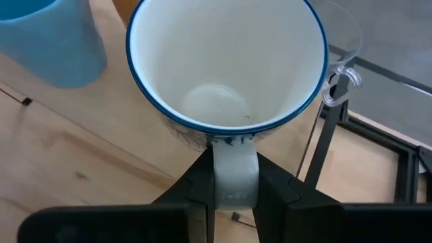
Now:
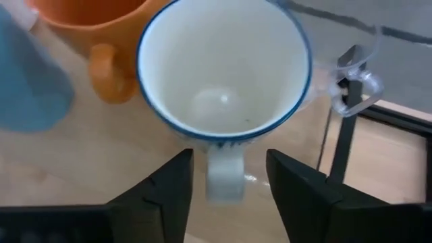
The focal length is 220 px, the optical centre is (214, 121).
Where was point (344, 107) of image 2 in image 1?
[331, 100]
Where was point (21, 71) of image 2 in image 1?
[79, 32]
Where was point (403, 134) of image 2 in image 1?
[378, 147]
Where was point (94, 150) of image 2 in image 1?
[117, 113]
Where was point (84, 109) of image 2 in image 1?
[111, 77]
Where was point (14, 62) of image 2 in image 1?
[77, 22]
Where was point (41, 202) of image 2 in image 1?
[43, 169]
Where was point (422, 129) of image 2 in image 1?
[393, 143]
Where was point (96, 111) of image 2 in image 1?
[122, 81]
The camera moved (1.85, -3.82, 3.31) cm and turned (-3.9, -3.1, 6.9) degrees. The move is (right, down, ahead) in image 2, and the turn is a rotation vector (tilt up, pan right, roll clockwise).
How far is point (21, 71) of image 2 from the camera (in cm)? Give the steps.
In image 1: (79, 32)
Lens distortion: small
With the camera's turn undone = (79, 32) rotated by (3.9, 3.1, -6.9) degrees = (81, 34)
Disparity in x = 81 - 21 = 60 px
Pixels from centre = 81 - 214 = -133 px
Depth = (focal length * move right - pixels from centre * move ahead) / disparity = (220 * 1.85 - (-133) * 3.31) / 60 = (407 - (-440.23)) / 60 = 847.23 / 60 = 14.1 cm
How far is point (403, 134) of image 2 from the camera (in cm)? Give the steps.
In image 1: (378, 147)
Lens distortion: small
With the camera's turn undone = (378, 147) rotated by (3.9, 3.1, -6.9) degrees = (398, 111)
Disparity in y = 111 - 134 = -23 px
Pixels from centre = 111 - 121 = -10 px
Depth = (focal length * move down - pixels from centre * move ahead) / disparity = (220 * (-3.82) - (-10) * 3.31) / (-23) = (-840.4 - (-33.1)) / (-23) = -807.3 / (-23) = 35.1 cm
